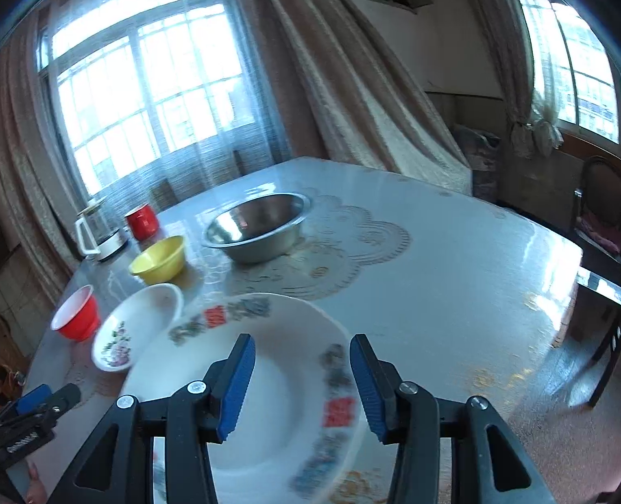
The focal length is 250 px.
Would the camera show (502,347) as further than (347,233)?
No

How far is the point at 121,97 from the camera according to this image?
0.88 meters

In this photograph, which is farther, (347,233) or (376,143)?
(376,143)

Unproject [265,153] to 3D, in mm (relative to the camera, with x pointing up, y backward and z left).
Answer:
(479, -1128, 213)

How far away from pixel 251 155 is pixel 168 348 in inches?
42.76

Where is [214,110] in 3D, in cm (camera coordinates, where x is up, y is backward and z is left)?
(68.0, -98.2, 44.0)

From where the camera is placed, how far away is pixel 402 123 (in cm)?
108.0

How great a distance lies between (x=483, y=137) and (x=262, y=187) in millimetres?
1819

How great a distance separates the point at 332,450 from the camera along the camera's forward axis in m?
0.10

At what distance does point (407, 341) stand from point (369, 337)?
3.5 centimetres

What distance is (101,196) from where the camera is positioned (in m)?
0.82

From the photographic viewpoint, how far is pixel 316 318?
0.18m

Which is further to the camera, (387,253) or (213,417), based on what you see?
(387,253)

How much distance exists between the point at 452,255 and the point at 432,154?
1153 millimetres

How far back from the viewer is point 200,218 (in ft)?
1.94

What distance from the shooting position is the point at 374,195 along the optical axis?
0.47m

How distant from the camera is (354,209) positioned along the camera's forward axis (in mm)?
434

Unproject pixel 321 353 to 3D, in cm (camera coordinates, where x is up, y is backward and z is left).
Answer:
(-7.1, -16.4, -0.8)

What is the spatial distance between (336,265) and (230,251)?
13.8cm

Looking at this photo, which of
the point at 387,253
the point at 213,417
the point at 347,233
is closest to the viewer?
the point at 213,417

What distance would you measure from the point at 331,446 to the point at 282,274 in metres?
0.23

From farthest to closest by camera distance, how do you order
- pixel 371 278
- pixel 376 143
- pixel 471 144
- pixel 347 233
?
pixel 471 144, pixel 376 143, pixel 347 233, pixel 371 278

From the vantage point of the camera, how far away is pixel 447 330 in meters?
0.19
